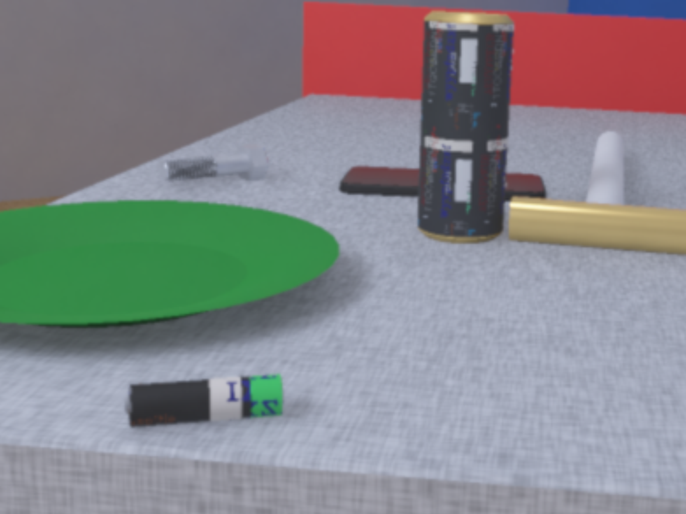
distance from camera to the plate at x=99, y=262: 51.1 cm
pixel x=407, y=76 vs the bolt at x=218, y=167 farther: pixel x=407, y=76
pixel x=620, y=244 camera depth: 54.8 cm
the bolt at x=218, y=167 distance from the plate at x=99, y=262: 21.7 cm
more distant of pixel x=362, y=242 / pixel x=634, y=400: pixel x=362, y=242
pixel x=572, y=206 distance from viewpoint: 55.5 cm
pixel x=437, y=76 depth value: 54.3 cm
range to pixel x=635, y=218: 54.2 cm
